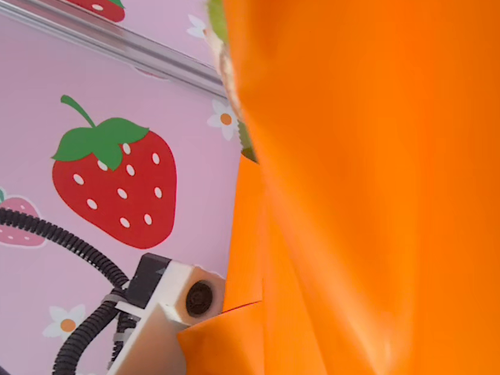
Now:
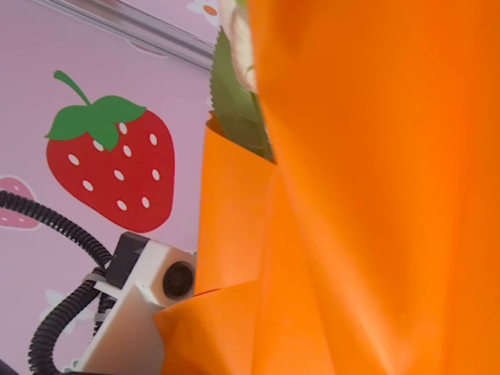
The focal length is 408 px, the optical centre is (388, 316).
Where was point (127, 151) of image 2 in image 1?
[131, 170]
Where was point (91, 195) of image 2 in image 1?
[95, 212]
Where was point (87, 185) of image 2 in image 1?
[91, 204]
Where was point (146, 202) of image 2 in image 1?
[148, 219]
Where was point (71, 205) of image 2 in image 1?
[76, 223]
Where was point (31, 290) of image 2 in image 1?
[35, 307]
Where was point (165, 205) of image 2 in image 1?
[168, 222]
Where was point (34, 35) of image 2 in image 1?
[42, 62]
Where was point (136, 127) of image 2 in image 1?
[139, 147]
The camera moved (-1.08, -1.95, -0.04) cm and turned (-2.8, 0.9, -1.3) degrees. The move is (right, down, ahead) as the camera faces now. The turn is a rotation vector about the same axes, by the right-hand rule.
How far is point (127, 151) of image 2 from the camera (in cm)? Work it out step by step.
In image 1: (131, 170)
Lens distortion: small, but non-square pixels can throw off triangulation
Estimated depth ≈ 63.3 cm
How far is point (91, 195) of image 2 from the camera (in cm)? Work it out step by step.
In image 1: (95, 212)
Lens distortion: small, but non-square pixels can throw off triangulation
Estimated depth ≈ 61.6 cm
